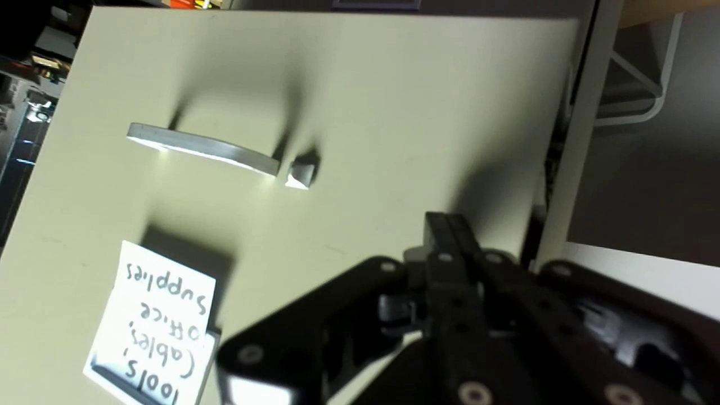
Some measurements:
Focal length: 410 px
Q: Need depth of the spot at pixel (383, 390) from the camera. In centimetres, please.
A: 8.0
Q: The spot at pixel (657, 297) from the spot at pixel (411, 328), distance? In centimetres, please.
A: 6.7
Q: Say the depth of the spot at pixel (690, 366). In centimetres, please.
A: 9.4
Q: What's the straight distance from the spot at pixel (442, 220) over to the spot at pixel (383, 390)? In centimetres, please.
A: 8.8
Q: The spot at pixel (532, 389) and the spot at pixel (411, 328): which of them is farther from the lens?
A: spot at pixel (411, 328)
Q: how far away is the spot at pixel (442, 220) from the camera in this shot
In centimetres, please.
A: 15.8
